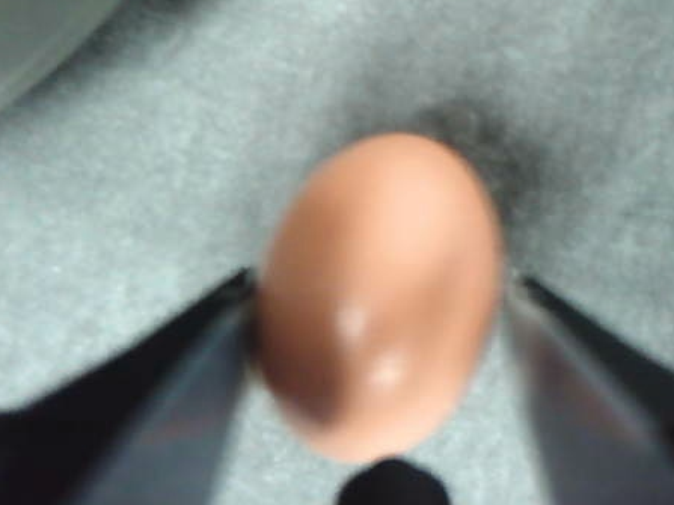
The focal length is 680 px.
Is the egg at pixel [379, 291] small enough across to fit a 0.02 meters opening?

No

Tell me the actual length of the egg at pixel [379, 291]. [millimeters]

Roughly 56 millimeters

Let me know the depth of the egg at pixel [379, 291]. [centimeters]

Roughly 10.5 centimeters

